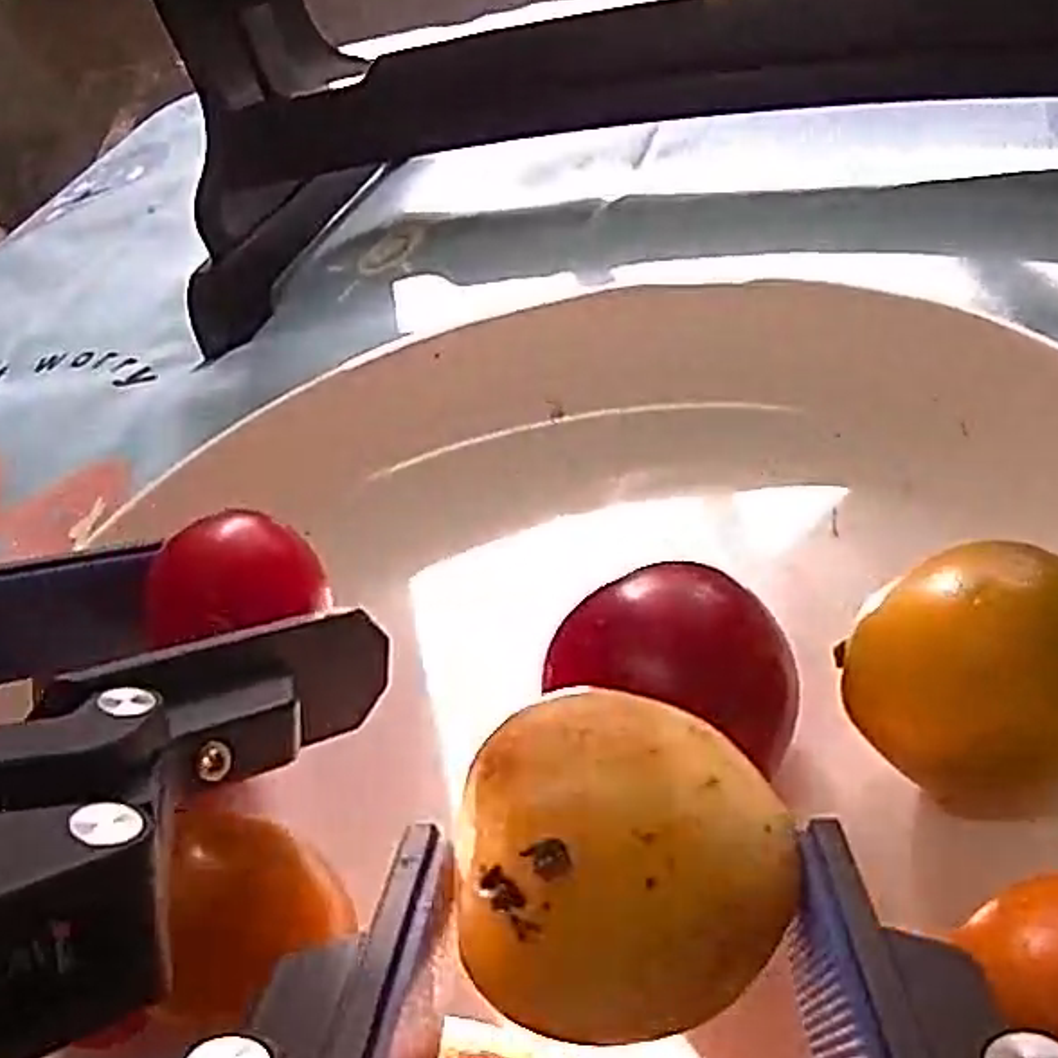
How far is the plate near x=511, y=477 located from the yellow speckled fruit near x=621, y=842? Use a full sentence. In the real scene, the plate near x=511, y=477 and the yellow speckled fruit near x=621, y=842 are separated by 0.15 m, point to point.
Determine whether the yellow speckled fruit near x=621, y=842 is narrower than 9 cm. Yes.
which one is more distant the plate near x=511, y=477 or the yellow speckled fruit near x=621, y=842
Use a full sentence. In this photo, of the plate near x=511, y=477 and the yellow speckled fruit near x=621, y=842, the more distant one is the plate.
